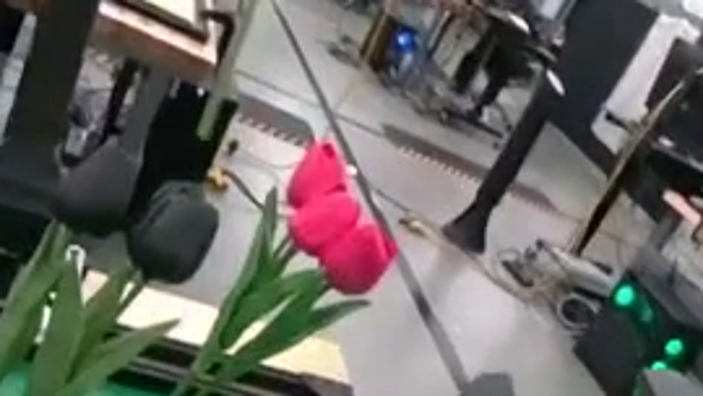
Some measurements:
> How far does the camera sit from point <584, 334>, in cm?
Point <584, 334> sits about 400.4 cm away.
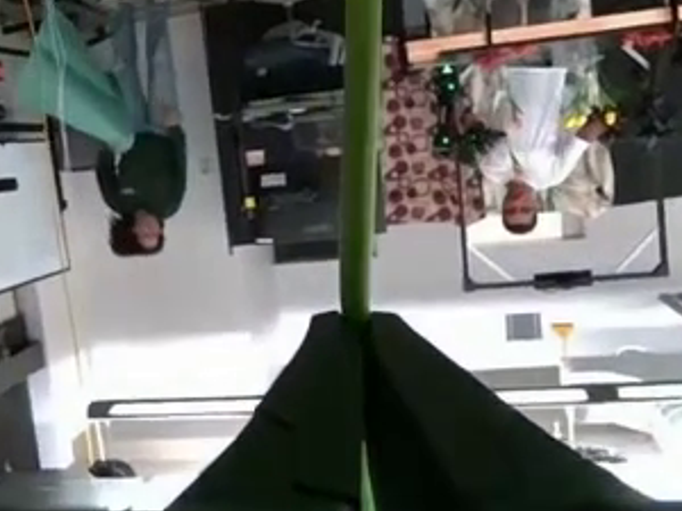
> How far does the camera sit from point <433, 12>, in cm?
Point <433, 12> sits about 287.8 cm away.
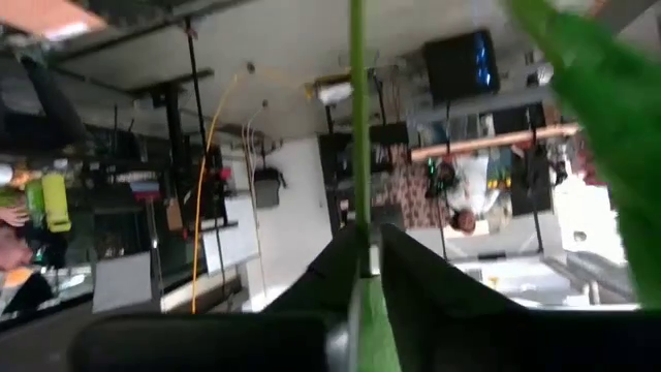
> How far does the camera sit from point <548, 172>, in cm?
Point <548, 172> sits about 278.3 cm away.
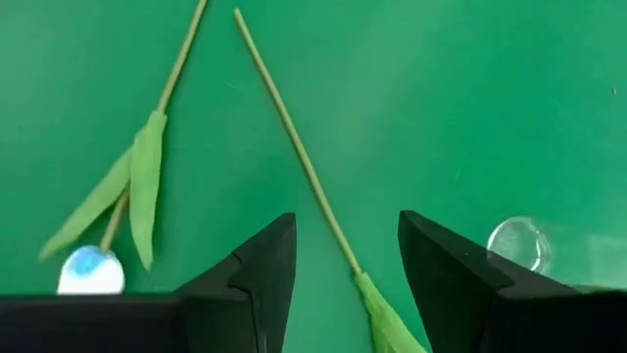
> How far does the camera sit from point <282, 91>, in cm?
Point <282, 91> sits about 22.5 cm away.
